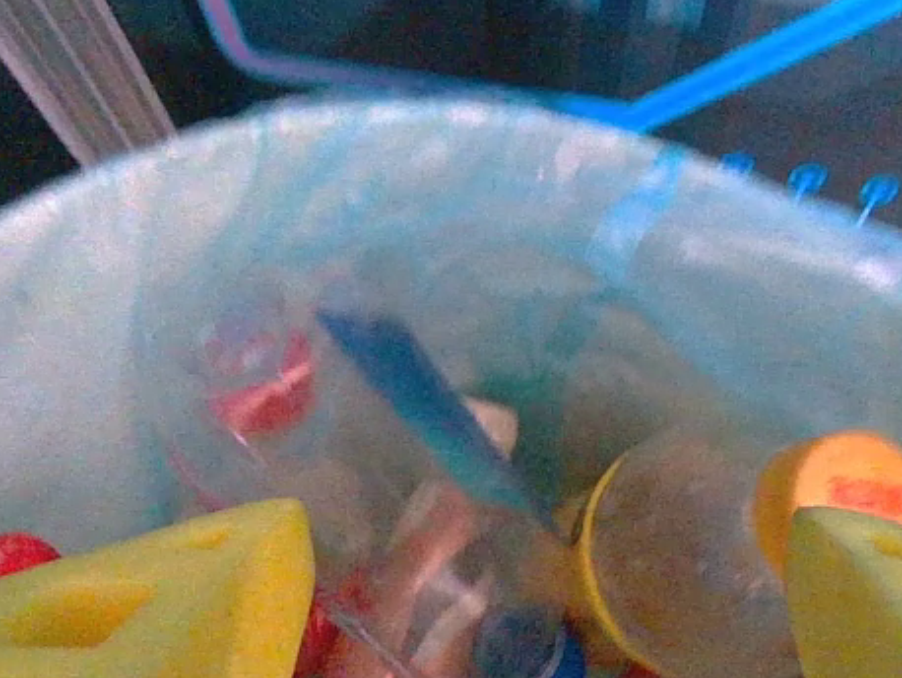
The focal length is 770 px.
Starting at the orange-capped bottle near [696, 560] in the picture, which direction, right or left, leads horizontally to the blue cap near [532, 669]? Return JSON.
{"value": "left"}
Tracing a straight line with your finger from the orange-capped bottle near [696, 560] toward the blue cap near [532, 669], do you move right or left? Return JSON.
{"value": "left"}
